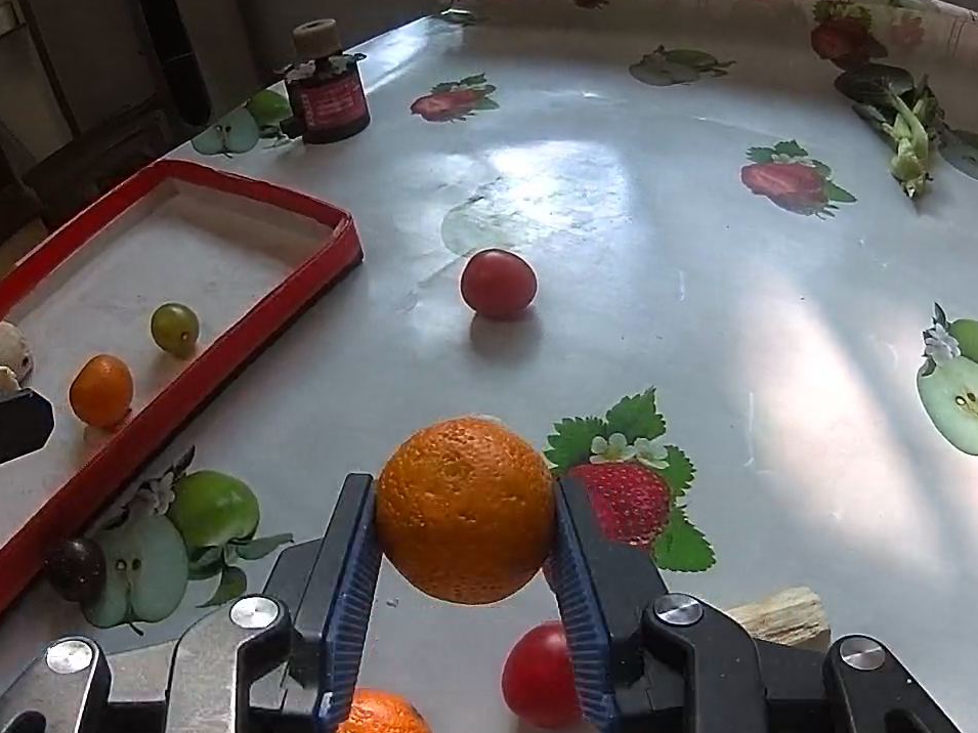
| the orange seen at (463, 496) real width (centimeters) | 3 |
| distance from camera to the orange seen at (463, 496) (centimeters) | 11 |
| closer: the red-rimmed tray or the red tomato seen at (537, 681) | red tomato |
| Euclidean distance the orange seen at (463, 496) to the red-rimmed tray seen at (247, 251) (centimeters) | 30 |
